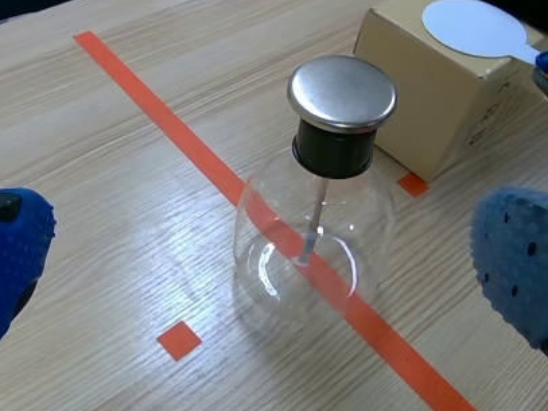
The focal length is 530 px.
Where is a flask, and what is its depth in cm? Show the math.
Position in the image: (314, 225)
Endpoints: (250, 180), (390, 196)
Size in the image = √((390 − 250)² + (196 − 180)²) = 141 px
True size ≈ 7.7 cm
Depth = focal length × true size / size in the image = 530 × 7.7 / 141 = 28.9 cm
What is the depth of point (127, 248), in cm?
35.8
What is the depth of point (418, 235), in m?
0.37
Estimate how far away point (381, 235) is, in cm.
29.0
